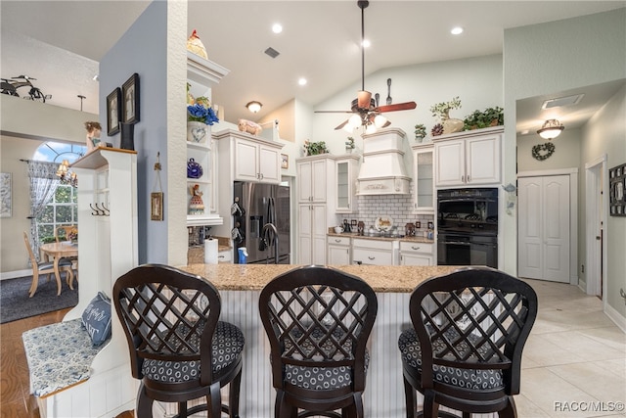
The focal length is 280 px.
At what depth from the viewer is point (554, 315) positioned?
11.7 ft

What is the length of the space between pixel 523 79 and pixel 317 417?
13.0 feet

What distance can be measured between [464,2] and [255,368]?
395 centimetres

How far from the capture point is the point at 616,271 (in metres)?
3.26

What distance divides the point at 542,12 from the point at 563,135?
2.82 meters

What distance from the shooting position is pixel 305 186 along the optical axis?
17.3 ft

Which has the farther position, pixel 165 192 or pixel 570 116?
pixel 570 116

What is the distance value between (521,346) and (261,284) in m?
1.11

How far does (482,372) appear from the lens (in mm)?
1123

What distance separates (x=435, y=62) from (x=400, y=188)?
210cm

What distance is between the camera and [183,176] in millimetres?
1873

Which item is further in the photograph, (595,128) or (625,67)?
(595,128)

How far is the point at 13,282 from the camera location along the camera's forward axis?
5301 millimetres

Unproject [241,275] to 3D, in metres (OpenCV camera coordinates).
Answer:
(-0.40, 0.37, 1.58)

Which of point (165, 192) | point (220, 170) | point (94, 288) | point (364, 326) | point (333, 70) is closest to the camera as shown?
point (364, 326)

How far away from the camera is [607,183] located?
3404 millimetres

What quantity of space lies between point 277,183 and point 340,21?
2.34 m

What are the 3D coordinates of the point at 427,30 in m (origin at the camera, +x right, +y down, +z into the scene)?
(1.48, -2.30, 3.64)

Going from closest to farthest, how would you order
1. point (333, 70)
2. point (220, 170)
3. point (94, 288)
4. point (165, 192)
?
point (165, 192), point (94, 288), point (220, 170), point (333, 70)

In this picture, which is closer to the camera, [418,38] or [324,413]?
[324,413]

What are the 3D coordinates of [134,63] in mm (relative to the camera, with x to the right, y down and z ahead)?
(-1365, -1114, 2156)

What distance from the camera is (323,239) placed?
5047 millimetres

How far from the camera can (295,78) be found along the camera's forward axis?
478cm
